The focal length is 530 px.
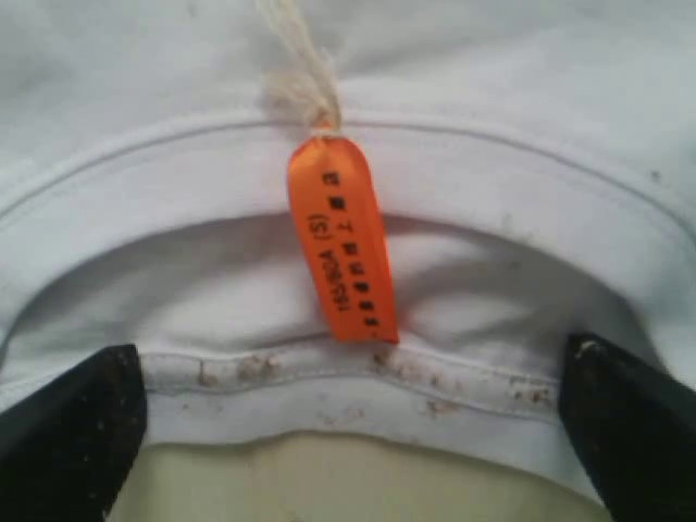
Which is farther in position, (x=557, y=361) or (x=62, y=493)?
(x=557, y=361)

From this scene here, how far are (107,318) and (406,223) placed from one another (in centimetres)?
7.0

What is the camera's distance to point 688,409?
0.276 ft

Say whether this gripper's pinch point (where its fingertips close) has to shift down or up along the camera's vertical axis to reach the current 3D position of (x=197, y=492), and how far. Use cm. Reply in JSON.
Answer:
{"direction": "down", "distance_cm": 3.2}

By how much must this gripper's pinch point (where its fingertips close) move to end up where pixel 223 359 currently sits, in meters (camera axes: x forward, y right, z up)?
(0.002, -0.029, 0.004)

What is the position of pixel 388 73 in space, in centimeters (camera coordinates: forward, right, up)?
(10.1, 0.8, 3.1)

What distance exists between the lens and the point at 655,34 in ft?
0.32

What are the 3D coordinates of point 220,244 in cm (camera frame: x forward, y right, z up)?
(11.4, -2.7, -0.2)

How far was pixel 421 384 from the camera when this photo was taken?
121 millimetres

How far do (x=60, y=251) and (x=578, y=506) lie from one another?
0.438 feet

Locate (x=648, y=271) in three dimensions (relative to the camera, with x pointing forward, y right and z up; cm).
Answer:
(10.6, 5.9, -0.7)

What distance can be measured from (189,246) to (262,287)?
0.058 feet

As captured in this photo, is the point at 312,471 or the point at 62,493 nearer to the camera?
the point at 62,493

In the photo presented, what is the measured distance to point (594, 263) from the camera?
105 millimetres

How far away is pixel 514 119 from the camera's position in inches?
3.93

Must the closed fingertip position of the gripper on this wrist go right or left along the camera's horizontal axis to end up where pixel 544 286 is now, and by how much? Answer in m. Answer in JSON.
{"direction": "right", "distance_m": 0.040}

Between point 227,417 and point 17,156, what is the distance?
0.07 meters

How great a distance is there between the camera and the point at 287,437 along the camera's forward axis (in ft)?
0.43

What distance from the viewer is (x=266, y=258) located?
0.382ft

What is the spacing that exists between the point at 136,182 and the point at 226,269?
0.084ft

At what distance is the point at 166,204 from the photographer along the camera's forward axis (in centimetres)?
10.7

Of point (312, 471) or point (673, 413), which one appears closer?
point (673, 413)

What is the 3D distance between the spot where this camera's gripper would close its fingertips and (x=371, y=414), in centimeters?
1.3

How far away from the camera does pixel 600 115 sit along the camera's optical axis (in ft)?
0.33

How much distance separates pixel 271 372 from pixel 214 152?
0.168 feet
